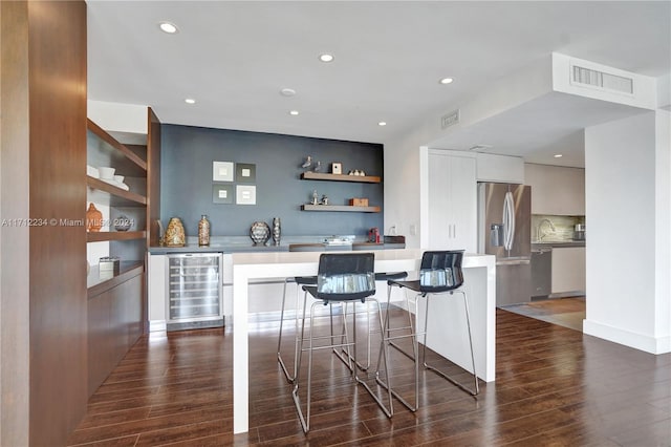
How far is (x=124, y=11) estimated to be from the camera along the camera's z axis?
203cm

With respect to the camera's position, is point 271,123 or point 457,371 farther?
point 271,123

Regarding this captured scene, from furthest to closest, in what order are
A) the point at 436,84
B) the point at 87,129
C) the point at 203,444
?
1. the point at 436,84
2. the point at 87,129
3. the point at 203,444

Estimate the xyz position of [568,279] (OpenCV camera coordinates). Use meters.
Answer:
(3.91, 0.94, 5.32)

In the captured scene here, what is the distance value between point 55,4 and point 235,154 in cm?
292

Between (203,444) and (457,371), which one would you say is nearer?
(203,444)

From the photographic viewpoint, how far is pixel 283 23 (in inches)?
85.0

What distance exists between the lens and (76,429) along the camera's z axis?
5.98 feet

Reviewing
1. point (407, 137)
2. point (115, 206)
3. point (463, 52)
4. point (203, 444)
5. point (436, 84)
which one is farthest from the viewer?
point (407, 137)

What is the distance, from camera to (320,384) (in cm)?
235

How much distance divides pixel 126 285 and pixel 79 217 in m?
1.30

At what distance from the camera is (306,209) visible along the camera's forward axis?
4.74 metres

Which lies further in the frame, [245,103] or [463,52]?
[245,103]

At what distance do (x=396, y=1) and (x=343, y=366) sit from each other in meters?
2.67

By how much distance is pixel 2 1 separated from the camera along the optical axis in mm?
1329

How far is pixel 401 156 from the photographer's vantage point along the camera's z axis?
4734mm

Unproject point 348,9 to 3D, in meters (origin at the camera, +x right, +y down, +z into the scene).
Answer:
(0.08, -1.36, 2.02)

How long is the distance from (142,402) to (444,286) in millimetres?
2168

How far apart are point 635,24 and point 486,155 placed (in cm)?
251

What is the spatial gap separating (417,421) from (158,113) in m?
4.10

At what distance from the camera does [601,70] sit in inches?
106

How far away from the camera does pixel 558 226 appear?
595cm

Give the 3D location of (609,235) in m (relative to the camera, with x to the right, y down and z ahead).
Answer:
(2.87, 0.13, 3.32)
